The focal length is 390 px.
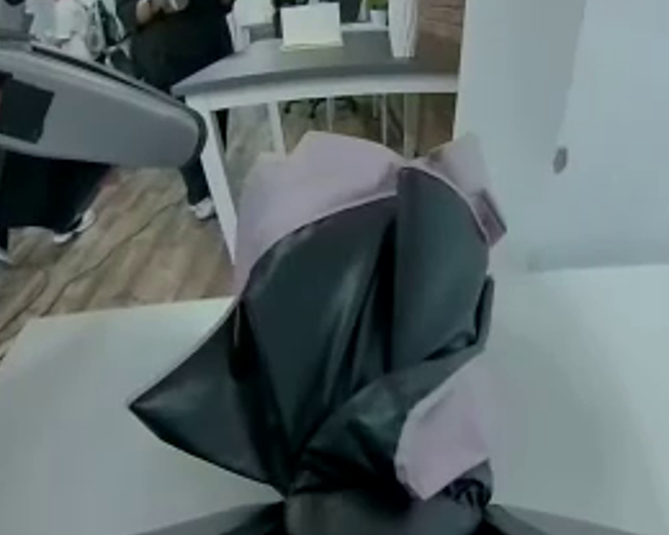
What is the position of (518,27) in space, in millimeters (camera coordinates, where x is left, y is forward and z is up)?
(-223, 432, 315)

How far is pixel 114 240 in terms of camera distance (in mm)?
2045

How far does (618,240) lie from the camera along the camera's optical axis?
421mm

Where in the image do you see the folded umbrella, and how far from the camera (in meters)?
(346, 325), 0.104 meters

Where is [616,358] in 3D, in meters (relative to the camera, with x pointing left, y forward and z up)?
(-0.131, 0.150, -0.040)

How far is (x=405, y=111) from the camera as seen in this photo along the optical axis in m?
2.060

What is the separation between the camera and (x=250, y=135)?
3031 mm

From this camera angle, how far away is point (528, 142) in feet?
1.432

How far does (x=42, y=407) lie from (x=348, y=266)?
178 mm

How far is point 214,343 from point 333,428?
0.145ft

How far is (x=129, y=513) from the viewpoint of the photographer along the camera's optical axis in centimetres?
12.4

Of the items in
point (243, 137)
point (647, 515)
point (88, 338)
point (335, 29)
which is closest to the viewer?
point (647, 515)

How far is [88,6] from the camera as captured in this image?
2419 millimetres

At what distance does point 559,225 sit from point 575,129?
4.57 inches

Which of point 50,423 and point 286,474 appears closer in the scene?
point 286,474

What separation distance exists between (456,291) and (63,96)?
14.6 centimetres

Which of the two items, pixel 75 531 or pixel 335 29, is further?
pixel 335 29

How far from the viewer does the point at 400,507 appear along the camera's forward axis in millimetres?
85
